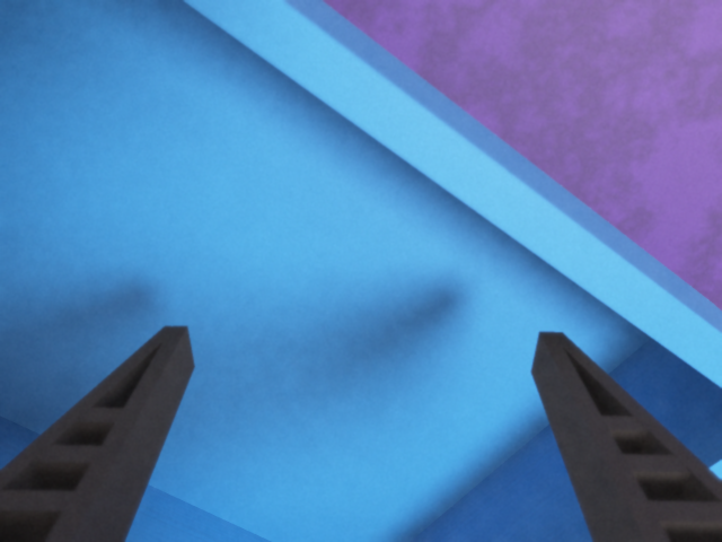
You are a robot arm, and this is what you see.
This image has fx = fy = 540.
Distance of the tray near (311, 277) from the lens? Reply in plain English.
Answer: Relative to the camera, the tray near (311, 277) sits at a depth of 13.4 cm.
Estimate the real-world distance between pixel (41, 347) and pixel (6, 108). Reply in plain English.
Answer: The segment joining pixel (41, 347) and pixel (6, 108) has a length of 6.3 cm.
Need depth of pixel (41, 347) from the camera. Reply in plain English.
Answer: Pixel (41, 347) lies at roughly 14.6 cm from the camera.
